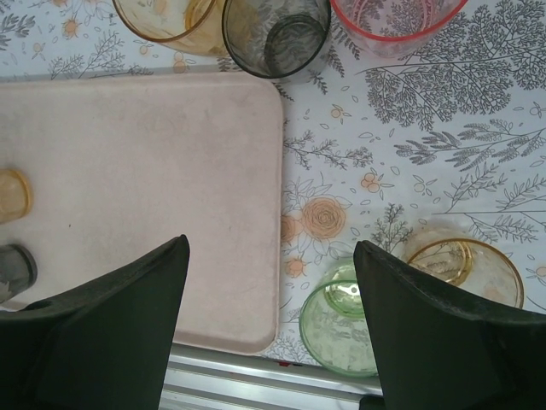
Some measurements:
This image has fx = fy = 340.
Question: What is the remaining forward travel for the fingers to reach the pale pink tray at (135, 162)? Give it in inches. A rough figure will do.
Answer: I'd say 7 in.

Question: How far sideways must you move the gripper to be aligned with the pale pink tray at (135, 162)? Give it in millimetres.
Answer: That's 143 mm to the left.

